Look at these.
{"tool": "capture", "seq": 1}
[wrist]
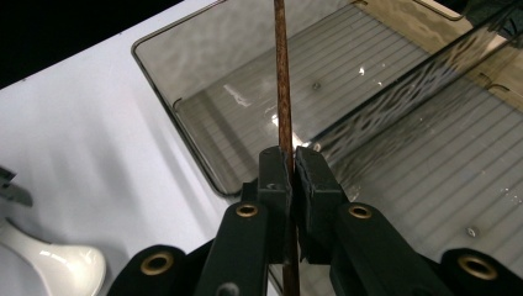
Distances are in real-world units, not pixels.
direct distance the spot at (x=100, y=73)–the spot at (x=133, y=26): 8.4 cm.
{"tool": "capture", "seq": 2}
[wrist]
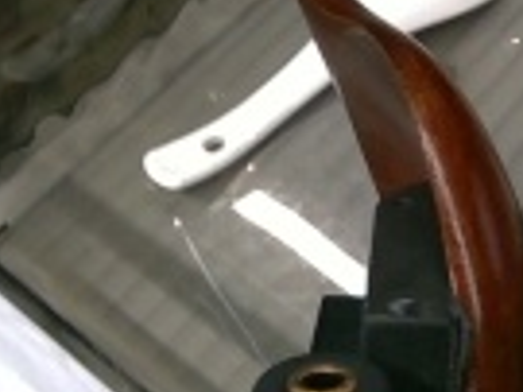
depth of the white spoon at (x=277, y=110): 25.3 cm.
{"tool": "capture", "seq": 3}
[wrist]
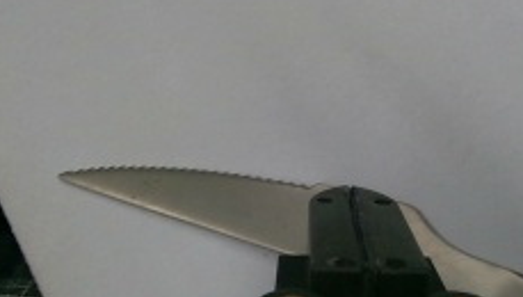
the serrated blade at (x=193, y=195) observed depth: 13.1 cm.
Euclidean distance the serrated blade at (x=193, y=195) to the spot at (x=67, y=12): 8.5 cm.
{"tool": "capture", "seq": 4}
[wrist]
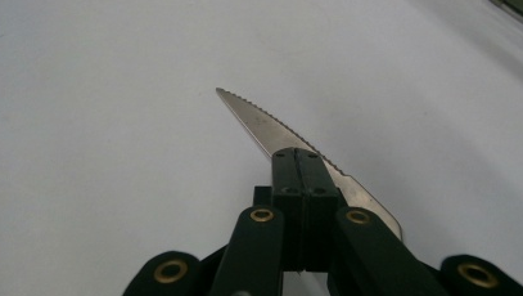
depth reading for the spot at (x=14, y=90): 14.3 cm.
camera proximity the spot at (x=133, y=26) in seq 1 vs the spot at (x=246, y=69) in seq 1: The spot at (x=246, y=69) in seq 1.
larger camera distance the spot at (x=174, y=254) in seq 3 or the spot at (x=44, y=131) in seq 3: The spot at (x=44, y=131) in seq 3.
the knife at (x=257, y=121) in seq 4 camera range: 10.7 cm.
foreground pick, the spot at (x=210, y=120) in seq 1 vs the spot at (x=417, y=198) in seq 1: The spot at (x=417, y=198) in seq 1.
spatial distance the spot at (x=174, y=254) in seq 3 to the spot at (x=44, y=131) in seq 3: 5.9 cm.
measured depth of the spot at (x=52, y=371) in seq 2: 23.1 cm.
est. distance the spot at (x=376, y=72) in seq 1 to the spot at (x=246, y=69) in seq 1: 13.2 cm.
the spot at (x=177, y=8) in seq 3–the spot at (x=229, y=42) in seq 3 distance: 2.4 cm.
